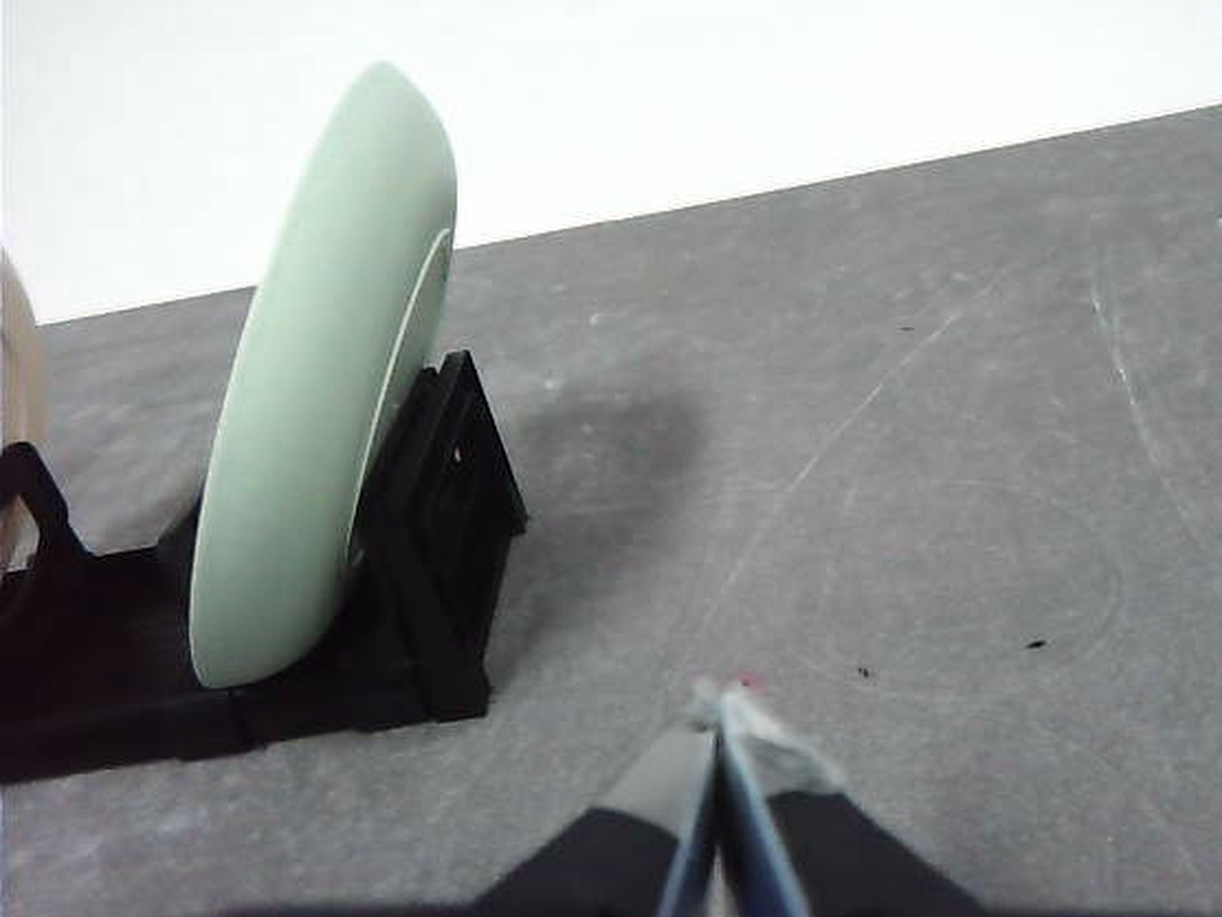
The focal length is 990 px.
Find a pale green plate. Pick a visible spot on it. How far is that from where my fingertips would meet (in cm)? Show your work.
Where the fingertips would meet: pixel (719, 715), depth ≈ 13.4 cm
Pale green plate: pixel (343, 313), depth ≈ 23.5 cm
Ahead = object depth - fingertip depth = 23.5 - 13.4 = 10.1 cm
Right of the fingertips ≈ -8.9 cm
Down from the fingertips ≈ -7.6 cm
Distance = sqrt(ahead^2 + right^2 + down^2) = sqrt(10.1^2 + (-8.9)^2 + (-7.6)^2) = 15.5 cm
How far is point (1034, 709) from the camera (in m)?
0.277
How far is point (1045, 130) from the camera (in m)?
0.703
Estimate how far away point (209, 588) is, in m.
0.236
